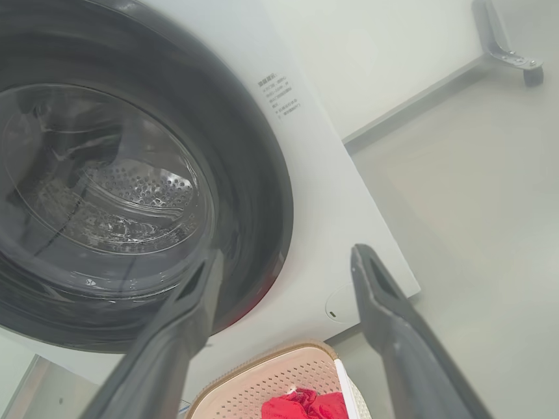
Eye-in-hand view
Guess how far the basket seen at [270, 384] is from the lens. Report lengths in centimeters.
The basket seen at [270, 384] lies at roughly 51.3 centimeters from the camera.

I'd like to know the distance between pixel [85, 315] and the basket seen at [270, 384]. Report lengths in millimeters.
Pixel [85, 315] and the basket seen at [270, 384] sit about 303 millimeters from each other.

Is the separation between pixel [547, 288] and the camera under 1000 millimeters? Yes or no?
yes

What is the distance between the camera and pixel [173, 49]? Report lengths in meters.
Relative to the camera, pixel [173, 49] sits at a depth of 0.288 meters.

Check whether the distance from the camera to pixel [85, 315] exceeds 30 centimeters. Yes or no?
yes

